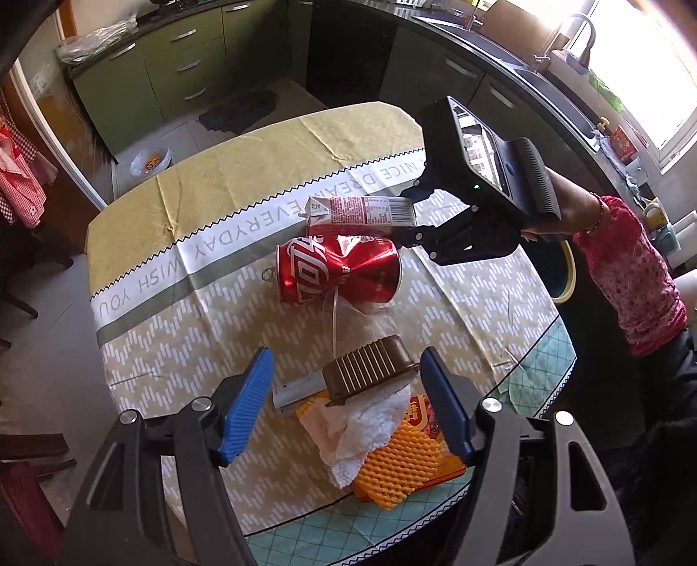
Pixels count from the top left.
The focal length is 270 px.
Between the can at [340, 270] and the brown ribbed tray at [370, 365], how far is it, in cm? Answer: 9 centimetres.
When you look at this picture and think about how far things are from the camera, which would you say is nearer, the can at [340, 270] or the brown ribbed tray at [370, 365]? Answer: The brown ribbed tray.
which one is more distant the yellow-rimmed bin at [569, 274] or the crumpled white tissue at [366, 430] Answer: The yellow-rimmed bin.
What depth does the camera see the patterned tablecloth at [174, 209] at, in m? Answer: 0.29 metres.
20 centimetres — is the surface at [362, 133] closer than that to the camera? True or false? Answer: False.
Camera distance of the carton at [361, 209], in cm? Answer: 26 centimetres.
